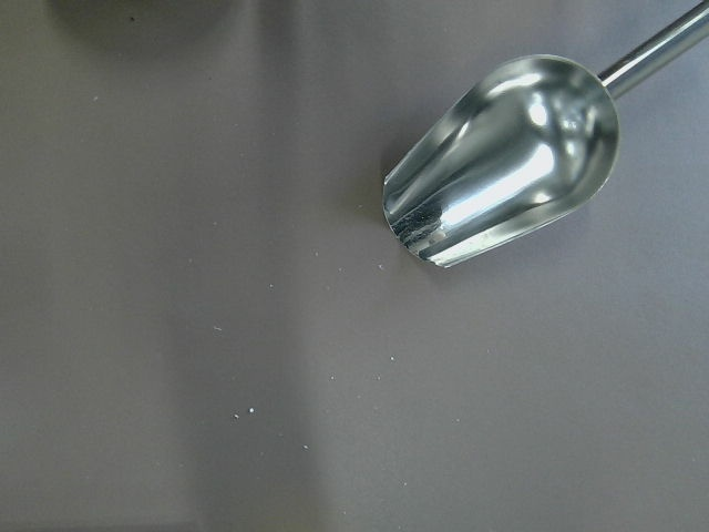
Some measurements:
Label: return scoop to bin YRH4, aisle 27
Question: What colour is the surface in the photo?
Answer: Dull grey

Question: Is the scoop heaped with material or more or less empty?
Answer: It is more or less empty.

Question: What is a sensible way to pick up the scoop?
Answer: Grasp it firmly by its thin handle and keep it level as you lift.

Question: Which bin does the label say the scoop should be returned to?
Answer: The scoop should be returned to bin YRH4.

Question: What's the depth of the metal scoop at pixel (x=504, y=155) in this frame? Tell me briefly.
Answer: About 31.5 cm from the camera.

